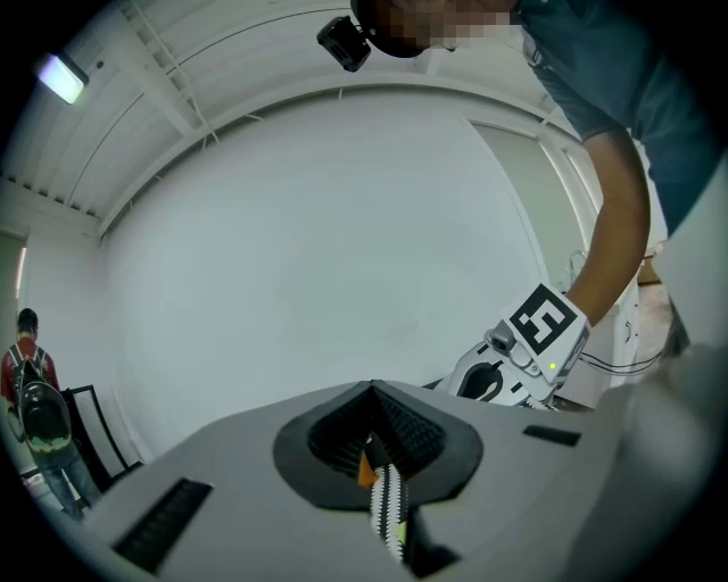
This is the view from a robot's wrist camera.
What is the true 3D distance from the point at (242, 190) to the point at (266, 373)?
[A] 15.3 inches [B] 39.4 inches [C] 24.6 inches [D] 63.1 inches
B

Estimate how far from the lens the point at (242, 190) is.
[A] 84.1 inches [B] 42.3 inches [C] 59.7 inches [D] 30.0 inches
D

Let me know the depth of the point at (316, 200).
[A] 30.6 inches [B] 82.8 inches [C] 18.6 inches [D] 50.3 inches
A

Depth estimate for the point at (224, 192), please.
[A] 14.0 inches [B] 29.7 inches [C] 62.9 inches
B

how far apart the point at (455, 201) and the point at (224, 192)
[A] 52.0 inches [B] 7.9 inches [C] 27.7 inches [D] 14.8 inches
A

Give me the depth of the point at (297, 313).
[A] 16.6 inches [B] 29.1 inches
B

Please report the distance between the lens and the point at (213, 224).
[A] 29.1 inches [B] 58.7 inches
A

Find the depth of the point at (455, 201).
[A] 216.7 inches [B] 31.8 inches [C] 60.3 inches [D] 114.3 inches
B

